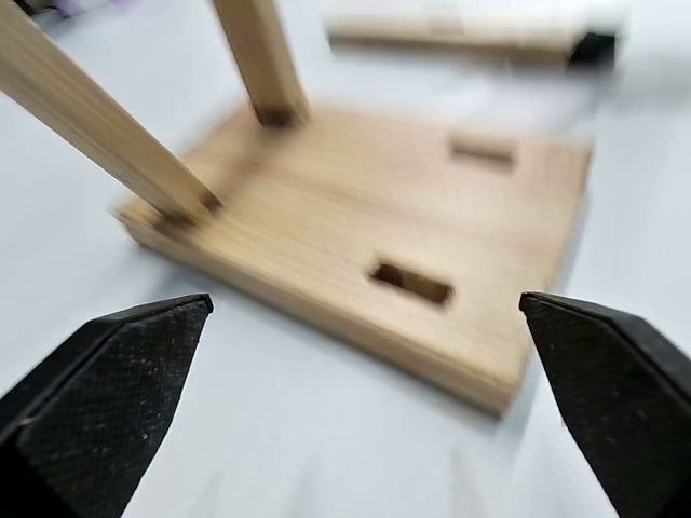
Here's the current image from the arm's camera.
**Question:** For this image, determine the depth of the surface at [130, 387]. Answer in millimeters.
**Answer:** roughly 65 millimeters

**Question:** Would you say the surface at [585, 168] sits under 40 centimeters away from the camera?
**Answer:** yes

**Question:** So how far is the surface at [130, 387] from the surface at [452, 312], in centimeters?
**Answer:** roughly 11.7 centimeters

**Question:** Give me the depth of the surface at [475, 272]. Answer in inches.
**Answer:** roughly 5.9 inches

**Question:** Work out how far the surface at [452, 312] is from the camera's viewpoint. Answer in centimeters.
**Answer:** roughly 14.2 centimeters

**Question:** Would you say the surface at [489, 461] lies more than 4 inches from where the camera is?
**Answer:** yes

